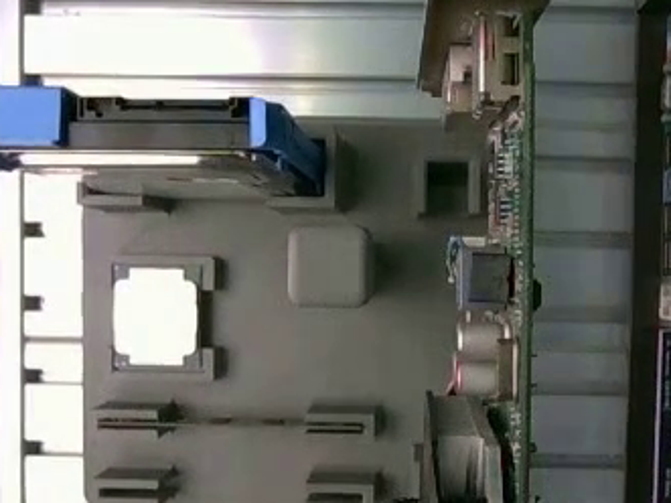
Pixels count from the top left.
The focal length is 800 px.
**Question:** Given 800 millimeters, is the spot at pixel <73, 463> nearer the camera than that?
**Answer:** Yes

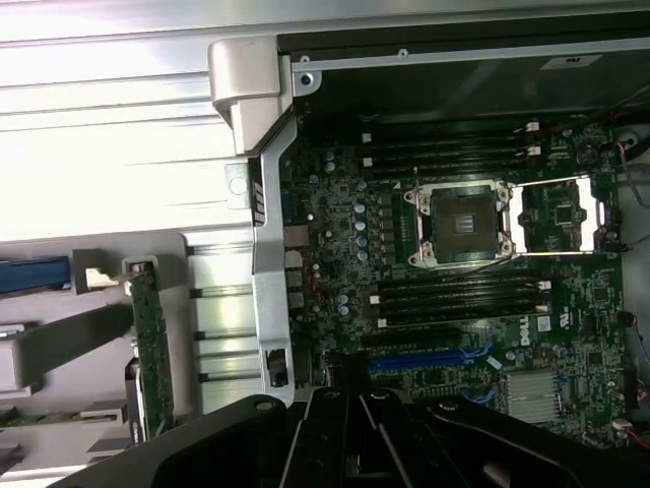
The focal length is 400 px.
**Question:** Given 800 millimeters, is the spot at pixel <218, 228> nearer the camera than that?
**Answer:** Yes

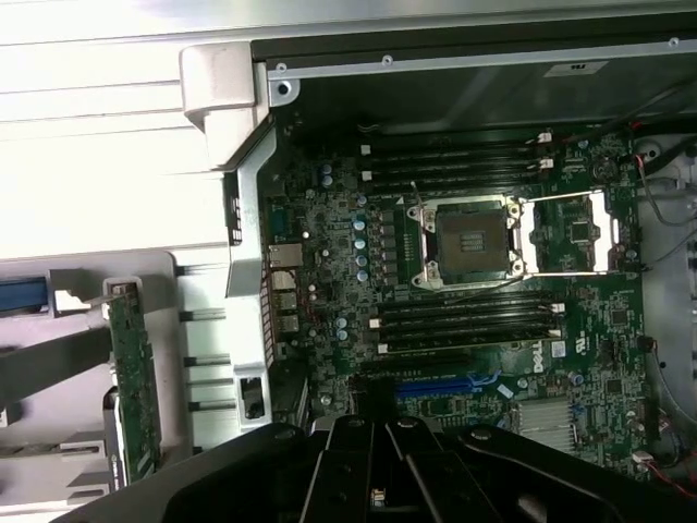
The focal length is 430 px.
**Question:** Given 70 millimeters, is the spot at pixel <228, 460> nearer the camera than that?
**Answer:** No

